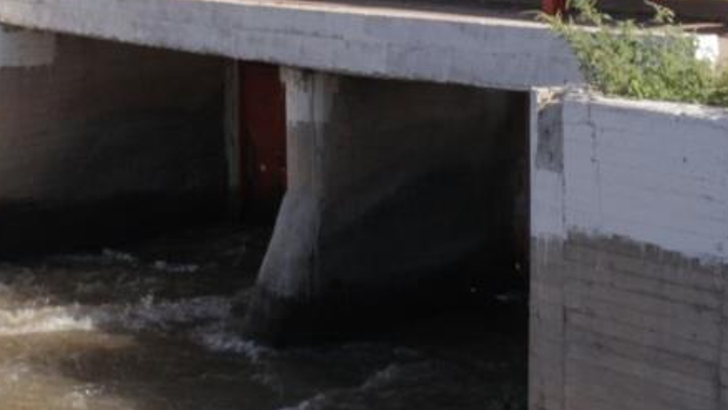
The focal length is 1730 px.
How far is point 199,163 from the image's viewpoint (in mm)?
16817

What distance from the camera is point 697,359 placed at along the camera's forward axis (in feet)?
28.3

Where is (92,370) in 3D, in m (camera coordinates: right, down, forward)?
(-1.94, 1.19, 12.27)

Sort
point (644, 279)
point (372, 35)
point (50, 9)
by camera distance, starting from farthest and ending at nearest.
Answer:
point (50, 9), point (372, 35), point (644, 279)

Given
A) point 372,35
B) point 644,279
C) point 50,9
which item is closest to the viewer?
point 644,279

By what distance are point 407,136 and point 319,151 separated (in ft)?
2.91

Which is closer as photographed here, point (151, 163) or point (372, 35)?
point (372, 35)

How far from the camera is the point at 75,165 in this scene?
15871mm

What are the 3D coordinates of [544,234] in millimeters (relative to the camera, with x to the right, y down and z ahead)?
(967, 159, 9360)

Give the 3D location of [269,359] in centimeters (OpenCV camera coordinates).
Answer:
(-68, 111, 1244)

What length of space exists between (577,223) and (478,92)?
16.0 ft

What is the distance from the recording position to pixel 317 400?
11.5 m

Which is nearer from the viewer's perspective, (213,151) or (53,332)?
(53,332)

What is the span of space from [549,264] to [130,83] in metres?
7.56

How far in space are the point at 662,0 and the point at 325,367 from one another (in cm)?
348

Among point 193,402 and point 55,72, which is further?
point 55,72

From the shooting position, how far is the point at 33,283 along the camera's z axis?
48.5 ft

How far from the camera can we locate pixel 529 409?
9.65 m

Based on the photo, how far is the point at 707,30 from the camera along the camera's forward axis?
11.2 m

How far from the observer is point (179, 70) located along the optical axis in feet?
54.0

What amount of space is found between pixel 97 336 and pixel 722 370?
5.96 m

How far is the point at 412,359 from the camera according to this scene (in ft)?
40.9

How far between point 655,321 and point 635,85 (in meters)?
1.26
